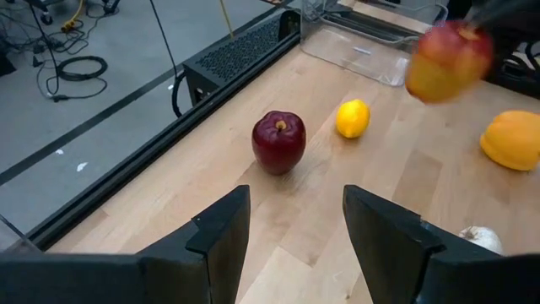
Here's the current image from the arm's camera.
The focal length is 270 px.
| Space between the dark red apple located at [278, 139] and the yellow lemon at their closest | 91 millimeters |
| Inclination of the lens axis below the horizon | 51° |
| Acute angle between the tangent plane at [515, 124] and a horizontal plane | 24° |
